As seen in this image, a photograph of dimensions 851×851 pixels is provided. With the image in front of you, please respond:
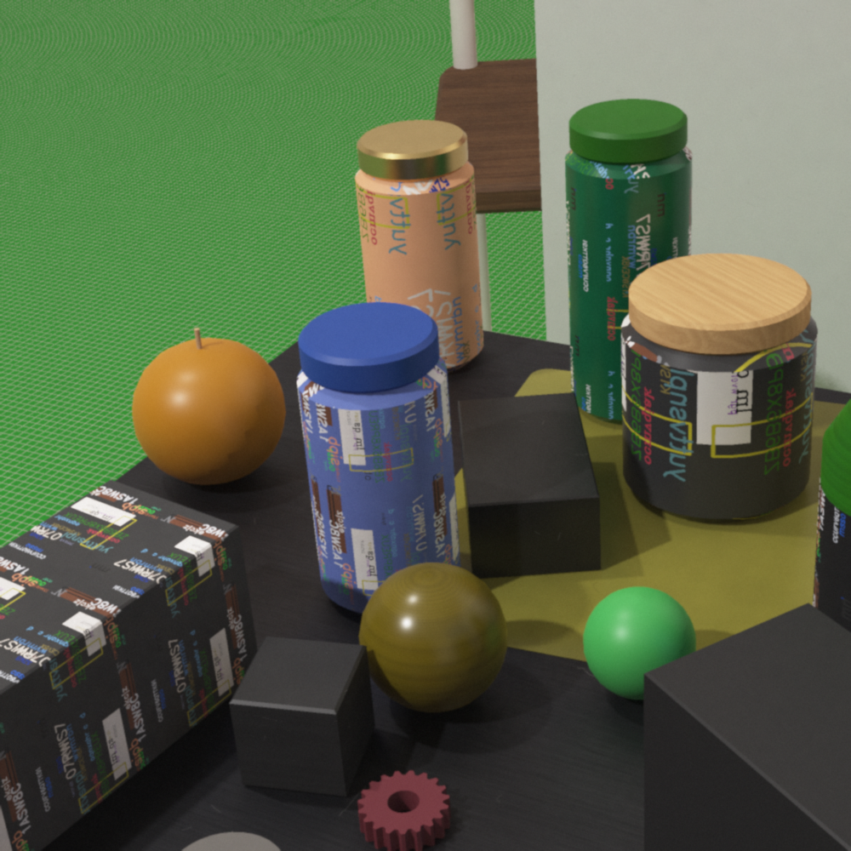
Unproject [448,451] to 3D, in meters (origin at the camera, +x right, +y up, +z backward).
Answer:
(0.009, -0.011, -0.649)

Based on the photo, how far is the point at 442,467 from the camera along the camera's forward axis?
2.121 ft

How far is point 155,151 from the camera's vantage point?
10.181ft

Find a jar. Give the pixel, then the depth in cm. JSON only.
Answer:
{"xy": [619, 229], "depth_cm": 74.5}

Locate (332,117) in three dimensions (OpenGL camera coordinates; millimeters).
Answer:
(-188, 621, -3213)

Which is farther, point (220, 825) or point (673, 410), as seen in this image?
point (673, 410)

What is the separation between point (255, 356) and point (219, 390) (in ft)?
0.11

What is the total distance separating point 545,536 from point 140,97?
2918 millimetres

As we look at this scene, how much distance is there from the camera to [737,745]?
0.46 meters

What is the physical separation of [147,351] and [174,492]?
1.57 meters

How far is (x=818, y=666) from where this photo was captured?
48.4cm

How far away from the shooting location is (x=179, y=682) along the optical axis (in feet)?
1.98

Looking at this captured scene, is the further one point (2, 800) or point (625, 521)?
point (625, 521)

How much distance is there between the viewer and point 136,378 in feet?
7.35

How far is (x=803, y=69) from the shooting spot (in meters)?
1.06

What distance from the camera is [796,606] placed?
659 millimetres

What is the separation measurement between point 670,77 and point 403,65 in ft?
8.05

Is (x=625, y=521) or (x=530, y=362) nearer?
(x=625, y=521)
